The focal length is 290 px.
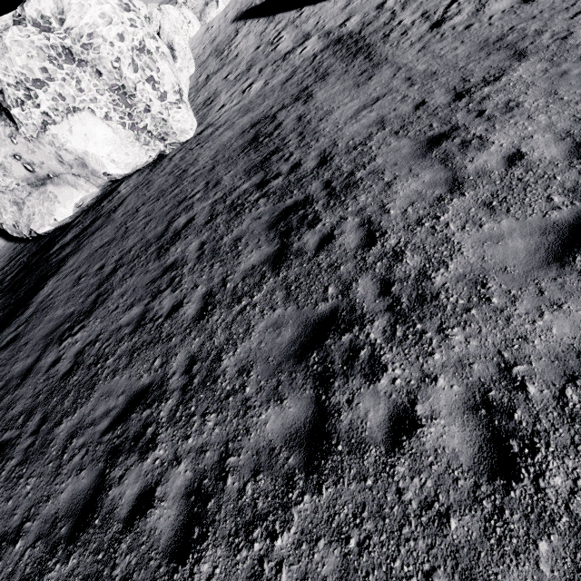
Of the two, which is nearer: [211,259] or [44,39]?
[211,259]

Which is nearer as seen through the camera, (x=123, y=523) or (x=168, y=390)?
(x=123, y=523)

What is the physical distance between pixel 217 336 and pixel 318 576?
13.5 feet

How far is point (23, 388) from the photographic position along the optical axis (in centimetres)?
804

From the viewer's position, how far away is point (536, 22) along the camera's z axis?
919cm

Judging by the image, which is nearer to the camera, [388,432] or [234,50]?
[388,432]

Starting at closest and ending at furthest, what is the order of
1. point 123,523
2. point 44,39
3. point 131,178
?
1. point 123,523
2. point 44,39
3. point 131,178

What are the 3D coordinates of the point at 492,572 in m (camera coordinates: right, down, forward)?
(1.89, 2.64, 2.72)

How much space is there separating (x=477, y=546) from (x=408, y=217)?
517cm

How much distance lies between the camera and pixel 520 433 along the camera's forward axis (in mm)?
3248

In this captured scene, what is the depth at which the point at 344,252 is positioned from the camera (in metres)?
6.15

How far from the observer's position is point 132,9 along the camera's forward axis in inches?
517

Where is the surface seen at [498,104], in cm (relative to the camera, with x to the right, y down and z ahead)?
(521, -464, 726)

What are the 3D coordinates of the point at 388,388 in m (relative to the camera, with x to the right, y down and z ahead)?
(1.38, 1.38, 4.10)

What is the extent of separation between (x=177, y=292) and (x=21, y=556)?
5444 mm

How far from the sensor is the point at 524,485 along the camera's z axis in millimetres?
2988

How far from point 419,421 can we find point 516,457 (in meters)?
0.99

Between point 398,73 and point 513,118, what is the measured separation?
5924 mm

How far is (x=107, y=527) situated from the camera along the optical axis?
14.7ft

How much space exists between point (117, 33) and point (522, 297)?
57.2ft

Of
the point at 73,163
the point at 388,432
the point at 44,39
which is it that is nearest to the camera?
the point at 388,432

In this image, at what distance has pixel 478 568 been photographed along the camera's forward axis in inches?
109

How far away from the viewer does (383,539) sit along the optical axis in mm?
3152
